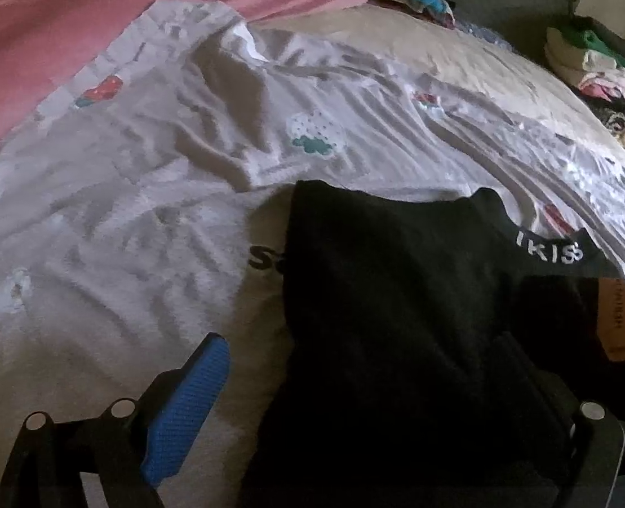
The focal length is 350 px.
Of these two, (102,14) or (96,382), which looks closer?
(96,382)

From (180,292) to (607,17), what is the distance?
265.7cm

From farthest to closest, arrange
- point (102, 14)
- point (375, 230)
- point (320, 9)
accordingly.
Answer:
point (320, 9), point (102, 14), point (375, 230)

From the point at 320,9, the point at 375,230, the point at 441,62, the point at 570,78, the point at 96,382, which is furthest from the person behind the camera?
the point at 570,78

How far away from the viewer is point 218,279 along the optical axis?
0.658 feet

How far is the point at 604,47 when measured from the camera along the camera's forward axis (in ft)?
3.203

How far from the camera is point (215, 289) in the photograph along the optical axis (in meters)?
0.197

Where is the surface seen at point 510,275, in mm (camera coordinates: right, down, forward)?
(145, 17, 227)

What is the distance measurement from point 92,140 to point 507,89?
36.19 inches

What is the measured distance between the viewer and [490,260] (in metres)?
0.236

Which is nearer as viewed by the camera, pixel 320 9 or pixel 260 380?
pixel 260 380

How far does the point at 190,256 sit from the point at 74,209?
110 millimetres

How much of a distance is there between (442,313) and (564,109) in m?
1.069

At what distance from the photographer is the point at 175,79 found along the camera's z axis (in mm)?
383

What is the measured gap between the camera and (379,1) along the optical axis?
3.906 feet

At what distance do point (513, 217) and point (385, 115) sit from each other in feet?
0.613

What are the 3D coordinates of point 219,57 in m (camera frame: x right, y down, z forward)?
(-0.129, -0.255, 0.394)

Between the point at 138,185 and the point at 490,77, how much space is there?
0.926 meters

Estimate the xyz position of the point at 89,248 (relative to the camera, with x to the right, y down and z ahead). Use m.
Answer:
(-0.150, -0.003, 0.198)

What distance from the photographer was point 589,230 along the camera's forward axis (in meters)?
0.338

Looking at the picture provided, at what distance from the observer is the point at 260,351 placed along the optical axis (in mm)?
180

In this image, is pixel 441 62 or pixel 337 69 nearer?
pixel 337 69

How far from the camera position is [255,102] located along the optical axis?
13.01 inches
